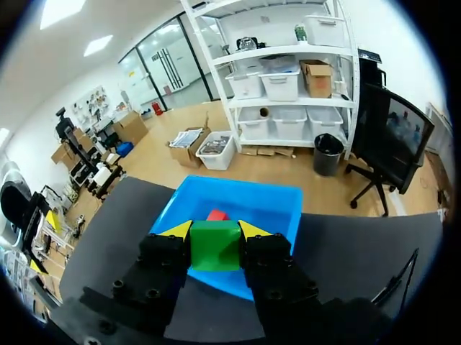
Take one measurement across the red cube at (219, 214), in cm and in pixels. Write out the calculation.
True span ≈ 3.3 cm
Edges: (209, 214), (227, 214)
Span in the image = 227 - 209 = 18 px
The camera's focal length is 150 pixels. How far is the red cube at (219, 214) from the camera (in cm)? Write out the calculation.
Depth = focal length * true span / span in the image = 150 * 3.3 / 18 = 27.5 cm
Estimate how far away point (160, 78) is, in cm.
316.7
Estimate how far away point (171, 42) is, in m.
2.396
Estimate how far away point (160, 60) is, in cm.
279.2
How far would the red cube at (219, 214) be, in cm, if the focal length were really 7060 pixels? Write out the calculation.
Depth = focal length * true span / span in the image = 7060 * 3.3 / 18 = 1294.3 cm
